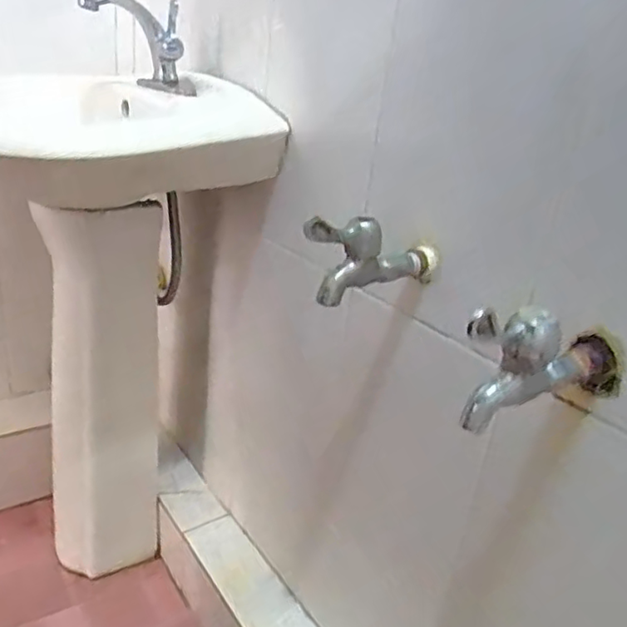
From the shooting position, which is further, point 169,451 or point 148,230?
point 169,451

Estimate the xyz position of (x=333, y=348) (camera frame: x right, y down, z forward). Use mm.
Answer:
(22, 40, 699)

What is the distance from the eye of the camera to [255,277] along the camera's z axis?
79.5cm

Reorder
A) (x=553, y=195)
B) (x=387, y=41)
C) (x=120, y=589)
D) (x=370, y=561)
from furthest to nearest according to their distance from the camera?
1. (x=120, y=589)
2. (x=370, y=561)
3. (x=387, y=41)
4. (x=553, y=195)

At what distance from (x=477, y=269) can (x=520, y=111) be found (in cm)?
12.5

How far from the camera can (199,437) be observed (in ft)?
3.357

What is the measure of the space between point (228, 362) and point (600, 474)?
541 mm

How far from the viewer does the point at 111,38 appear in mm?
980

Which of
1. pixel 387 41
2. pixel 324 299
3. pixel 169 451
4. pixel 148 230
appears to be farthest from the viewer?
pixel 169 451

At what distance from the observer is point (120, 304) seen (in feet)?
2.819

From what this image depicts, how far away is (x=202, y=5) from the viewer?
0.797m

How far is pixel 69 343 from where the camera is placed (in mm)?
844

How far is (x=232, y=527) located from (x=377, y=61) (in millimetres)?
684

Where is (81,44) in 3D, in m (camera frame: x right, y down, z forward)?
(-0.375, -0.434, 0.987)

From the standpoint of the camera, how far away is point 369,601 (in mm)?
706

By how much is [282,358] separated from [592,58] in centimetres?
49.6

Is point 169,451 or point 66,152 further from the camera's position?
point 169,451

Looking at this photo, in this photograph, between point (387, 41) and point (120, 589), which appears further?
point (120, 589)

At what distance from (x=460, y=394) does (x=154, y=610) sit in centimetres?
65.3

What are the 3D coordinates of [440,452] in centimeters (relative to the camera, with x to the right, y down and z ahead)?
(12.3, 13.6, 59.6)

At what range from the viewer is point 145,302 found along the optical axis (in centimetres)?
86.6

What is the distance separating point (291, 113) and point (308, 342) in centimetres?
26.2

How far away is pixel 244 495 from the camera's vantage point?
0.905 meters
